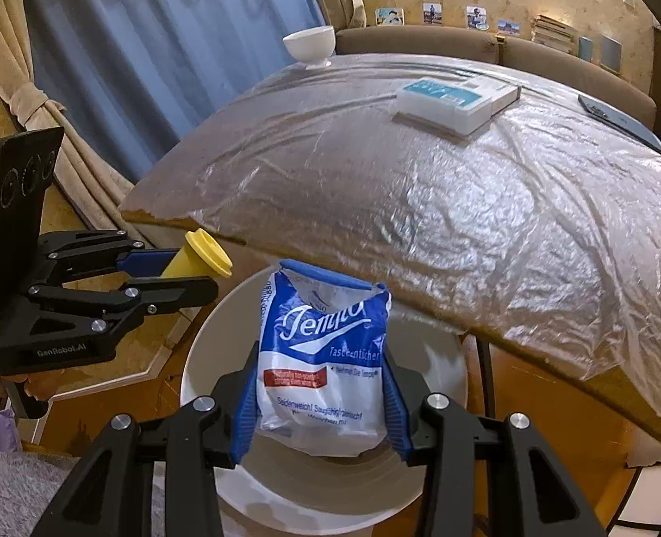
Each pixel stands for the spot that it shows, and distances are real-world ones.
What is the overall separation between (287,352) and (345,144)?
19.0 cm

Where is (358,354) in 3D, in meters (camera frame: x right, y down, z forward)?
(0.010, 0.031, 0.100)

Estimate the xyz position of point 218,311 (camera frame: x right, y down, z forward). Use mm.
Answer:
(-121, 47, 292)

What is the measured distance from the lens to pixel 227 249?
0.206 metres

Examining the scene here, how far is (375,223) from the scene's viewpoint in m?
0.172

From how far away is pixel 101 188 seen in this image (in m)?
0.565

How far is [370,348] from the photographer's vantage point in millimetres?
101

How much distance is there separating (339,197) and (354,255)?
2.01 inches

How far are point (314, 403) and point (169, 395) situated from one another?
123.2 centimetres

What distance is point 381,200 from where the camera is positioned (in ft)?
0.596

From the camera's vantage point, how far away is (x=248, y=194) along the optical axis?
21.9 cm

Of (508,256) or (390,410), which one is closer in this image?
(390,410)

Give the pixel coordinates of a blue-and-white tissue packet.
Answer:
(326, 359)

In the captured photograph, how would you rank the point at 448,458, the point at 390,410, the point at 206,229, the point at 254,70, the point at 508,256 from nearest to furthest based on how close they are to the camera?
1. the point at 448,458
2. the point at 390,410
3. the point at 508,256
4. the point at 206,229
5. the point at 254,70

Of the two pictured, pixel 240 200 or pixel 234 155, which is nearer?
pixel 240 200

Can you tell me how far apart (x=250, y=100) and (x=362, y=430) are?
0.437 metres

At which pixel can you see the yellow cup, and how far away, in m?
(201, 257), 0.154 m

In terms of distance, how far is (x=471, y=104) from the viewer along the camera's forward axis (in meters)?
0.192

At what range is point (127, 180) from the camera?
2.172 ft
